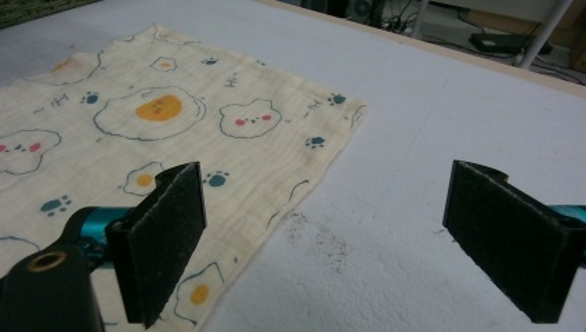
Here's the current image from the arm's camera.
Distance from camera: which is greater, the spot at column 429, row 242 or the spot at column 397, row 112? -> My answer is the spot at column 397, row 112.
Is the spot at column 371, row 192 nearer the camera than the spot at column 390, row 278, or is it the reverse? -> The spot at column 390, row 278, I think.
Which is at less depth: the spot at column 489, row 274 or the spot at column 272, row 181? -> It looks like the spot at column 489, row 274 is nearer.
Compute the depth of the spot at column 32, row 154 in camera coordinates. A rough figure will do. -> I'd estimate 22cm.
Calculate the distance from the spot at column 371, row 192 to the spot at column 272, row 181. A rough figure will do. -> Looks like 7cm.
